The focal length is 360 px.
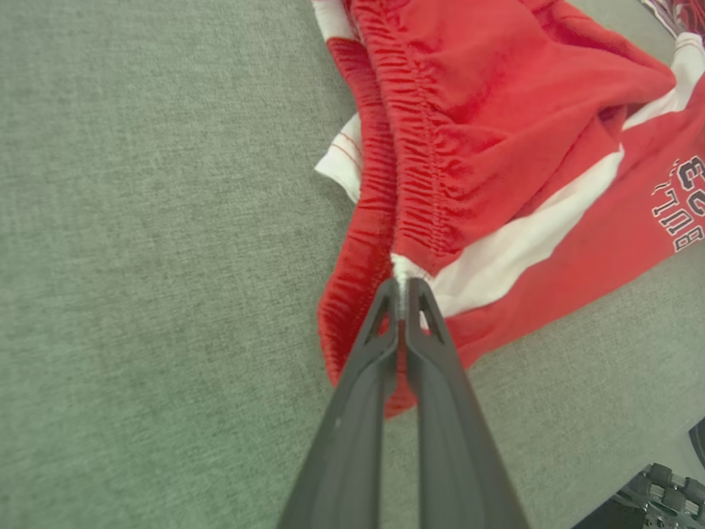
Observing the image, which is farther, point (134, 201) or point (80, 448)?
point (134, 201)

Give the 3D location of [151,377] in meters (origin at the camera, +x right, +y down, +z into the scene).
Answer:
(-0.060, 0.034, 0.111)

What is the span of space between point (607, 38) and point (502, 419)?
0.649 ft

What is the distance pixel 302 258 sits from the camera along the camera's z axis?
0.133 meters

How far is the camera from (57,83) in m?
0.132

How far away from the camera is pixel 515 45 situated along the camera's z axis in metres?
0.149

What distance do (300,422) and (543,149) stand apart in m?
0.133

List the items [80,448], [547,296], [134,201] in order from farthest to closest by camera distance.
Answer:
1. [547,296]
2. [134,201]
3. [80,448]

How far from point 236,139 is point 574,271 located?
155mm

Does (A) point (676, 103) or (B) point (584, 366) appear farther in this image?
(A) point (676, 103)

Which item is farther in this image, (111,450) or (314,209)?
(314,209)

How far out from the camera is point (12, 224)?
114mm

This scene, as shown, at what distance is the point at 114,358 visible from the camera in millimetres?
110

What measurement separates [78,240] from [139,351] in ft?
0.129

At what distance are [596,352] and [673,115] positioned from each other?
13.6cm

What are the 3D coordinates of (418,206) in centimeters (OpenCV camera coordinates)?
(2.3, -2.0, 12.1)

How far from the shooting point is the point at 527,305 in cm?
13.9

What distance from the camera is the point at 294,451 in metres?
0.115

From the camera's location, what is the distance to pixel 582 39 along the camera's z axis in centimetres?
17.2

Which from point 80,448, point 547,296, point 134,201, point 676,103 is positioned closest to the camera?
point 80,448

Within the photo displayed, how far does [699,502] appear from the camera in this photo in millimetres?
305

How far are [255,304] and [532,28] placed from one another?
17.0 centimetres

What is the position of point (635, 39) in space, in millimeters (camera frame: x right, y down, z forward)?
(232, -187, 261)
